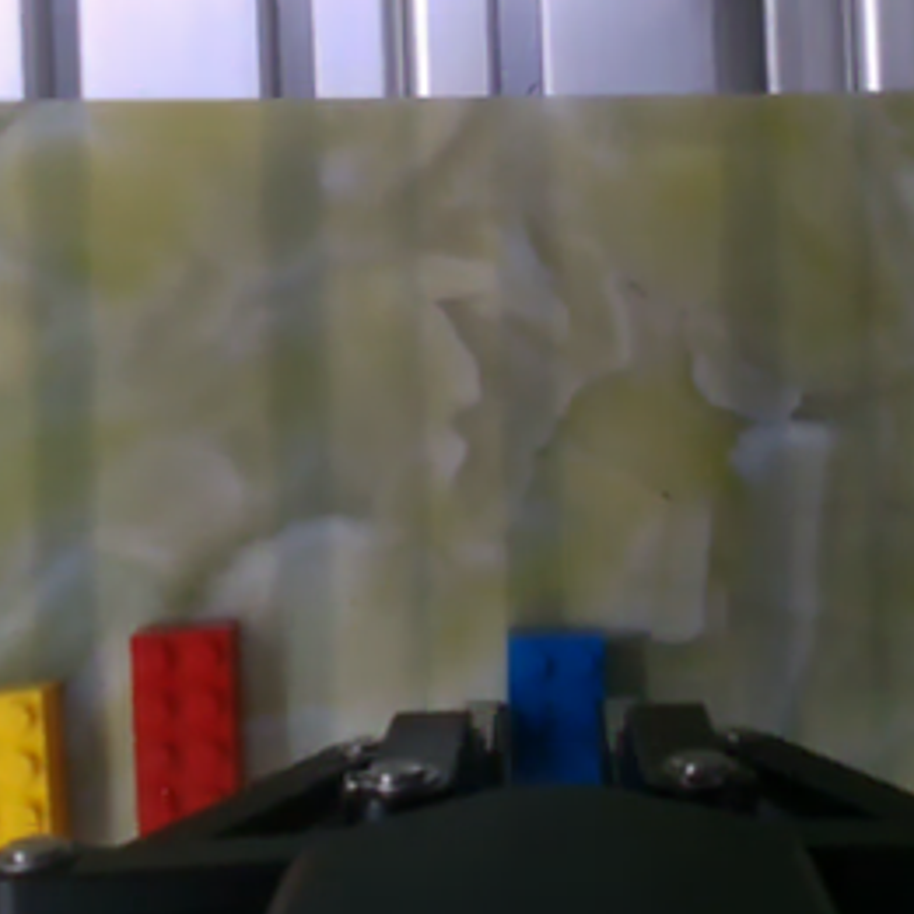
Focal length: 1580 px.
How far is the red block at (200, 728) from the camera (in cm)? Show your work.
Actual span ≈ 1.7 cm
Endpoints: (134, 728), (239, 728)
Span in the image = 239 - 134 = 105 px
Distance from the camera = focal length · actual span / span in the image = 1580 · 1.7 / 105 = 25.6 cm
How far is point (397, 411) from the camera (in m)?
0.27
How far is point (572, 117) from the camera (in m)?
0.28
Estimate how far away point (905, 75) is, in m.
0.28
